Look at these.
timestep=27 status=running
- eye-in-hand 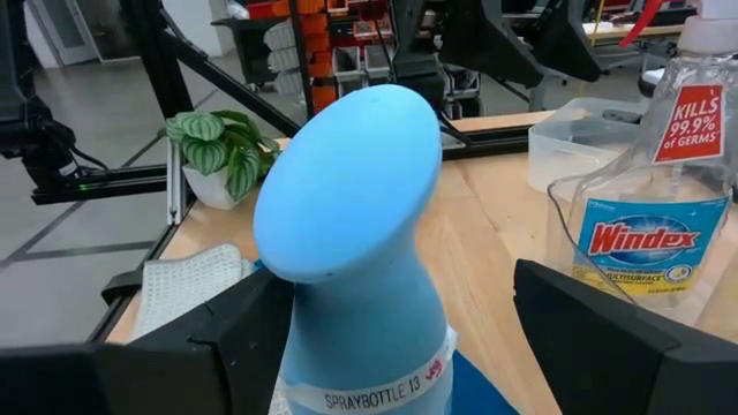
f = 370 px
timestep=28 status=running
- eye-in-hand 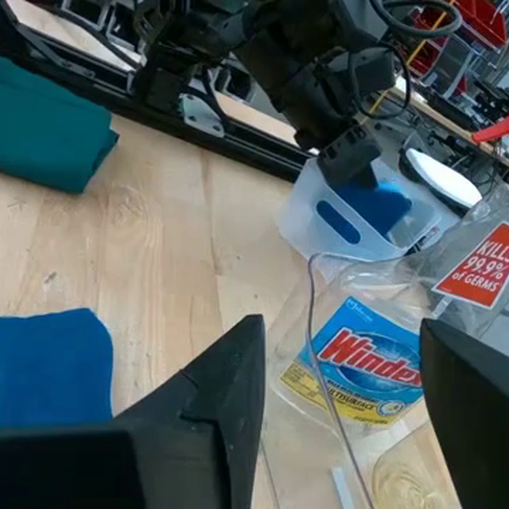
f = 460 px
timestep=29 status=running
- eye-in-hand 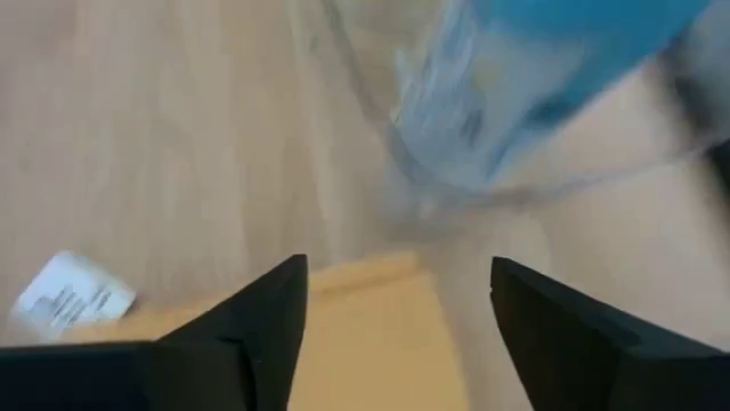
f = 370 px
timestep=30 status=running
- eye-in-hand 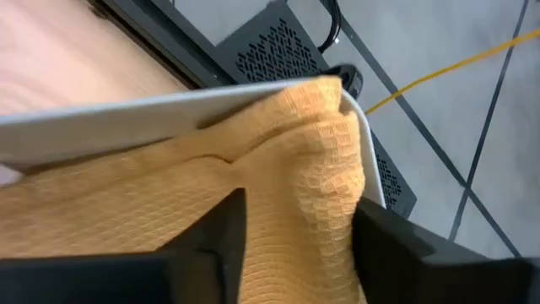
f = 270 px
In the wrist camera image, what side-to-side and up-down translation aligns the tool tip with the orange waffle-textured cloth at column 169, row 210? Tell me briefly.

Move the gripper 5.7 centimetres left and 1.1 centimetres down.

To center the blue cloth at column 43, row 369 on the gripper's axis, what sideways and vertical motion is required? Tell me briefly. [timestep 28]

The move is 15.1 centimetres left and 8.6 centimetres down.

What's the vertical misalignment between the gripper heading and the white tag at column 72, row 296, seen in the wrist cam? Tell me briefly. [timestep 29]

5.6 centimetres down in the tool frame.

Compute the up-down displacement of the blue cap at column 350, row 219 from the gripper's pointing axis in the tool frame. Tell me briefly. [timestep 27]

Approximately 2.4 centimetres up.

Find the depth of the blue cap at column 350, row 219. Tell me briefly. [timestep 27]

It's 8.3 centimetres away.

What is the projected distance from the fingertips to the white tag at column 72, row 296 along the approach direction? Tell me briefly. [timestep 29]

About 6.7 centimetres along the axis.

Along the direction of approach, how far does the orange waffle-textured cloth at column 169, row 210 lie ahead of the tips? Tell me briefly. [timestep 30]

1.0 centimetres from the fingertips.

